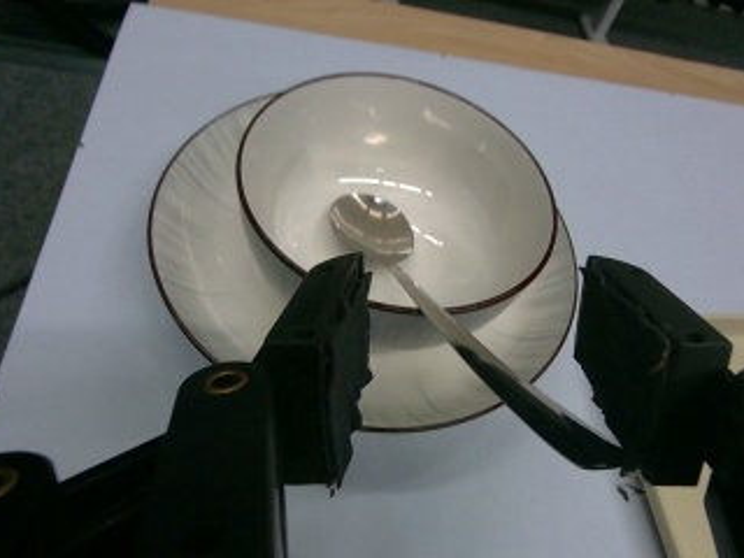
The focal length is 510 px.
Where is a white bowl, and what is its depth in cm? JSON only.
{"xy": [377, 133], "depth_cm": 21.4}
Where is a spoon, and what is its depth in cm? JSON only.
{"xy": [370, 226], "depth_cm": 22.2}
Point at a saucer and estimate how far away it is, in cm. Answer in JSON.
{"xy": [226, 284], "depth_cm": 20.5}
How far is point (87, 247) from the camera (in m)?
0.21
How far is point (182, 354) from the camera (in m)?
0.20
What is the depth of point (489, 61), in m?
0.41
